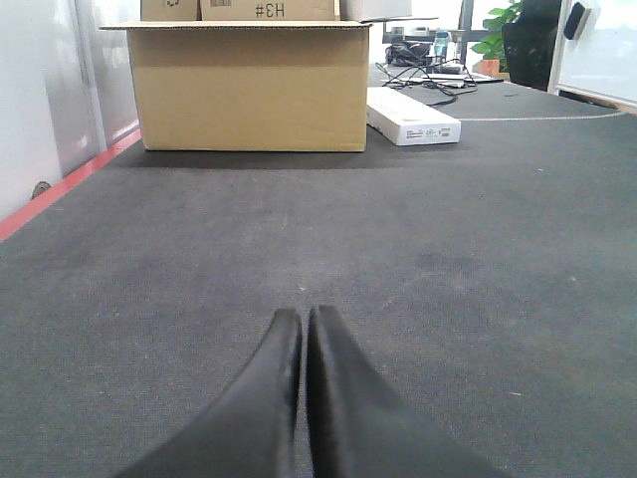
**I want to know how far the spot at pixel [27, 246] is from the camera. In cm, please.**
59.0 cm

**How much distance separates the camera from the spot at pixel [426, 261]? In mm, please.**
547 mm

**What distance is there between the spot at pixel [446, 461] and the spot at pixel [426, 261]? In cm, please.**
50.0 cm

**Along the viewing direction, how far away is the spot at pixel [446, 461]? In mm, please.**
61 mm

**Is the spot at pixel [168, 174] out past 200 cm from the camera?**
No

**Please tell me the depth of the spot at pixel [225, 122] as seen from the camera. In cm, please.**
97.7 cm

